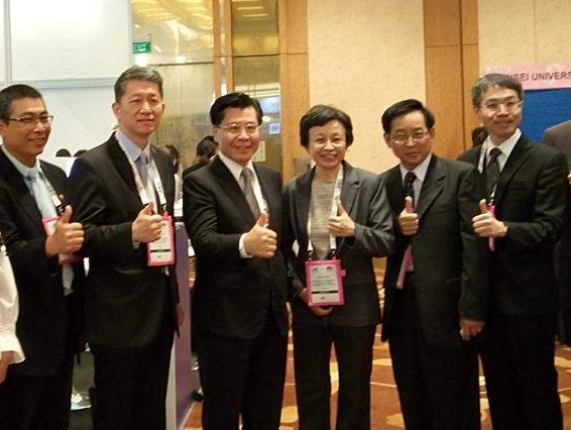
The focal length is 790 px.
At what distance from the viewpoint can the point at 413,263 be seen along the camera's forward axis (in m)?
2.87

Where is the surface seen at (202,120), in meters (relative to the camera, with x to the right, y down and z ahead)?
(-1.01, -1.15, 9.55)

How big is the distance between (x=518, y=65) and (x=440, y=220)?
6.69 meters

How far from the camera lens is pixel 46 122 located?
2492mm

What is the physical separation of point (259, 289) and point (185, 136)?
23.5ft

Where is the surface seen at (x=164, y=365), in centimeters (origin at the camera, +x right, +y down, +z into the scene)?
(-40, 50, 265)

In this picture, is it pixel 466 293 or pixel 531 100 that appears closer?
pixel 466 293

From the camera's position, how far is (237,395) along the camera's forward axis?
8.93 feet

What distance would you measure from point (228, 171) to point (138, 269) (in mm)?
492

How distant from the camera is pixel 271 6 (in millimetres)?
9278

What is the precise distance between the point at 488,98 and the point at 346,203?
2.02ft

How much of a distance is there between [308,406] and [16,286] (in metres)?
1.16

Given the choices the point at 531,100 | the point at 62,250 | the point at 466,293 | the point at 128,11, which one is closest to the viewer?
the point at 62,250

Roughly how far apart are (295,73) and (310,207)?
6633 mm

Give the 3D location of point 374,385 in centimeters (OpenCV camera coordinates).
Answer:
(53, 102, 490)

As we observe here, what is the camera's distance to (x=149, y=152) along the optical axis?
2.68 m

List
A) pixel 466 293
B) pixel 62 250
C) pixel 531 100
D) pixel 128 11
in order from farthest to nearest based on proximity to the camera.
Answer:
pixel 531 100 → pixel 128 11 → pixel 466 293 → pixel 62 250

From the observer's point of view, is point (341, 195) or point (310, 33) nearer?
point (341, 195)

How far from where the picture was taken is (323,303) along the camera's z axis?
9.09ft

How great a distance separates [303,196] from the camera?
115 inches

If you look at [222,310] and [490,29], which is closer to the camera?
[222,310]

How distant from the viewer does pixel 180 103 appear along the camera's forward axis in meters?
9.57

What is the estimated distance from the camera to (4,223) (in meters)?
2.36
